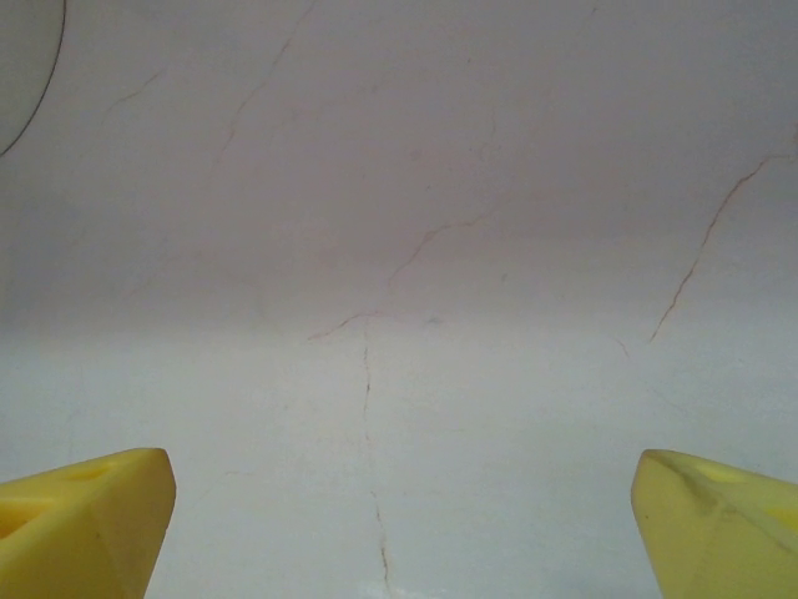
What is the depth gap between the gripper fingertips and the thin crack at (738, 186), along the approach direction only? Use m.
0.100
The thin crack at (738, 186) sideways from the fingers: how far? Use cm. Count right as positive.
+11.6
